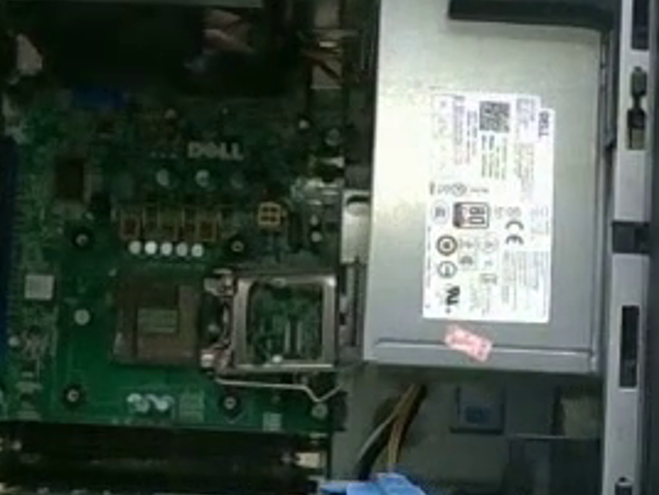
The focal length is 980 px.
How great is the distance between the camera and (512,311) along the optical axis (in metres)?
0.328

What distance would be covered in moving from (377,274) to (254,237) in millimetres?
155

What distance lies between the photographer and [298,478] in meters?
0.446

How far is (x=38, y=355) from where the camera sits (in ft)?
1.528

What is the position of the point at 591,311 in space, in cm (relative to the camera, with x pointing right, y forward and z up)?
(8.8, 32.8, -2.2)

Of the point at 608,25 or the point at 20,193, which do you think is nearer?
the point at 608,25

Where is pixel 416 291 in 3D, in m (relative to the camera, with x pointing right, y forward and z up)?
(0.029, 0.330, -0.015)

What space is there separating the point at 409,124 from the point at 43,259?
8.58 inches

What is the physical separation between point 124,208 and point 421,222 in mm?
195

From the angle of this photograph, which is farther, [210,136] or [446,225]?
[210,136]

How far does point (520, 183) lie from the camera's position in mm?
336

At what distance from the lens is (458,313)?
1.077ft

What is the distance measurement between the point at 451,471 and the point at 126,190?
0.682ft

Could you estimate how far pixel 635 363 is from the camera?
0.316 metres

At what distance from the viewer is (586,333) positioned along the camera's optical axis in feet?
1.070

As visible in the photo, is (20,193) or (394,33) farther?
(20,193)

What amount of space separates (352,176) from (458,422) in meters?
0.131

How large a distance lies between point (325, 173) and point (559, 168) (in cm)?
16.5

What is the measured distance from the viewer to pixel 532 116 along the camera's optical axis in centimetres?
34.1

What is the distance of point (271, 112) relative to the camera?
489 millimetres

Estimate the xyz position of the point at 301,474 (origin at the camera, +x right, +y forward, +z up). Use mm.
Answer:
(-13, 448, -106)
